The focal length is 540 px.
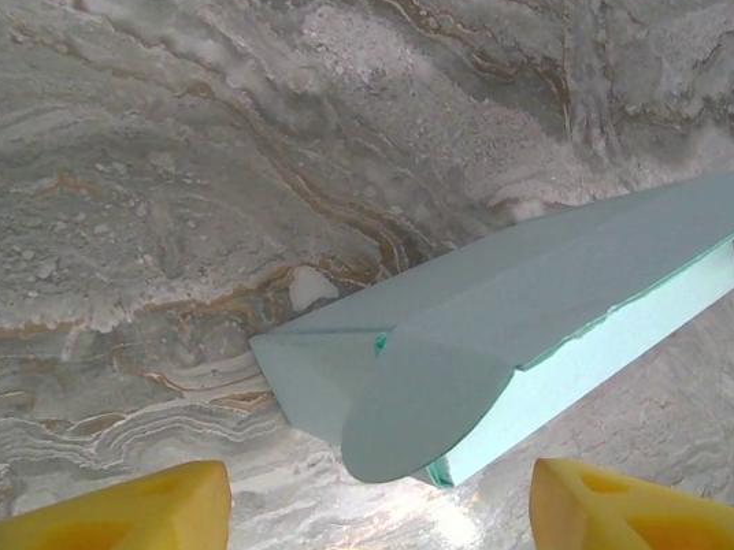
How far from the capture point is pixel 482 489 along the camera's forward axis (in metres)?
0.25

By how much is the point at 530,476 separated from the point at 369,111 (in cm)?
19.7

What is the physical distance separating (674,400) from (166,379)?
298 mm

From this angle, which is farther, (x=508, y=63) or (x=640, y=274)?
(x=508, y=63)

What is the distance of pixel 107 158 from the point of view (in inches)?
7.80

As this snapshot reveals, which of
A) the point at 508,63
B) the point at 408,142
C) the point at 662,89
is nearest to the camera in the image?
the point at 408,142

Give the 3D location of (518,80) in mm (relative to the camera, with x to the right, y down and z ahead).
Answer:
(85, -109, 302)

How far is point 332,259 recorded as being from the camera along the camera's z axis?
0.769ft

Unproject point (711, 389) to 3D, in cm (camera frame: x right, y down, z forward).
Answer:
(22.7, 7.5, 34.7)

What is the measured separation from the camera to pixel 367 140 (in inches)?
9.87

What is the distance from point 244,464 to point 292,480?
0.02 metres

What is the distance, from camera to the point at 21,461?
0.17 m

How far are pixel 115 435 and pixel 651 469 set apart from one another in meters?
0.29

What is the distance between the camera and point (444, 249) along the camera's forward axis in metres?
0.26

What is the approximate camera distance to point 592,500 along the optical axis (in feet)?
0.23

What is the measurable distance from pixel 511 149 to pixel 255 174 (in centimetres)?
14.4

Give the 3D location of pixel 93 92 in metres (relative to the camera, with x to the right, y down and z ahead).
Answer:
(-0.101, -0.067, 0.199)

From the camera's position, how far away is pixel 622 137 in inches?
13.29

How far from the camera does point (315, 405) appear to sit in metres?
0.18

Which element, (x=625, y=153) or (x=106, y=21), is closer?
(x=106, y=21)

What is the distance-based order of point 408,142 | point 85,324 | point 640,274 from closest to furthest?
point 640,274 → point 85,324 → point 408,142

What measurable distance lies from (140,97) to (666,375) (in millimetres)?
325

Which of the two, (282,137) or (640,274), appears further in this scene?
(282,137)
